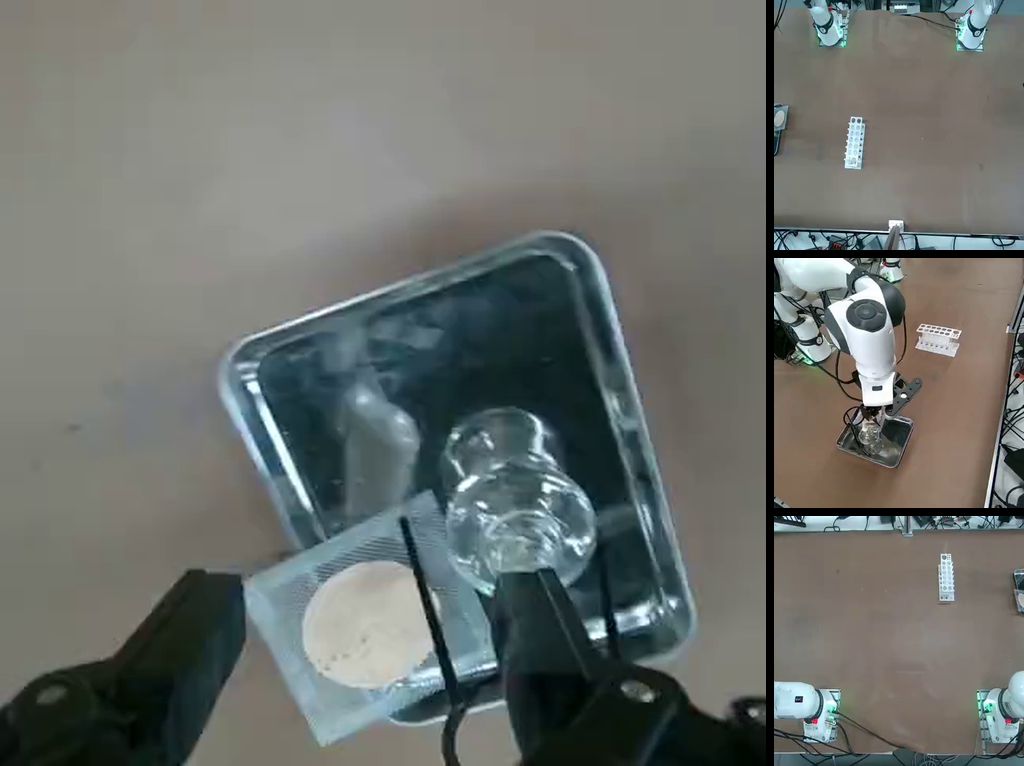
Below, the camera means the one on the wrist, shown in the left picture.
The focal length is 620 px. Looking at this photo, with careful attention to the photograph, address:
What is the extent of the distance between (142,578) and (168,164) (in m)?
0.25

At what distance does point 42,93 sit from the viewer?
0.32 m

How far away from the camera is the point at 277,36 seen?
0.30m

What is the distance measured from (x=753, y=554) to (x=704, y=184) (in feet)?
0.71

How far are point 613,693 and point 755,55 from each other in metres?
0.32

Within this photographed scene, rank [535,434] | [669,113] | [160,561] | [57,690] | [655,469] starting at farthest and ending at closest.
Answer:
[160,561]
[535,434]
[655,469]
[669,113]
[57,690]

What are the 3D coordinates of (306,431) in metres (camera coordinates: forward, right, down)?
(0.353, -0.044, 0.028)

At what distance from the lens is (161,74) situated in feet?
1.01

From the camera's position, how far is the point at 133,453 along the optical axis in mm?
367

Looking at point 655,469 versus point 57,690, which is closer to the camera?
point 57,690

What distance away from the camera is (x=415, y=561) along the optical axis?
1.181ft

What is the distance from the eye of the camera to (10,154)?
1.067 ft

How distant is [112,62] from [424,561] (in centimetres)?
31.0

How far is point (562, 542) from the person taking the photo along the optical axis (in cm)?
29.3

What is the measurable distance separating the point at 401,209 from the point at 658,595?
0.27 metres

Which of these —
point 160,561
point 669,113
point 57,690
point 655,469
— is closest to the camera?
point 57,690

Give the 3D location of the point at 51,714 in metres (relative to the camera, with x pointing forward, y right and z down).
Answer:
(0.084, -0.044, 0.045)

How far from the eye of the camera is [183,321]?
34.3 centimetres

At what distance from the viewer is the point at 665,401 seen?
13.05 inches

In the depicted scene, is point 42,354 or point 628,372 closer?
point 628,372

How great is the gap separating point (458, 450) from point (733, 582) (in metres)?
0.19

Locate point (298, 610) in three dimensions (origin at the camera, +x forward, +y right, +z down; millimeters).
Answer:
(354, -48, 130)

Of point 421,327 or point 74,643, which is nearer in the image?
point 421,327
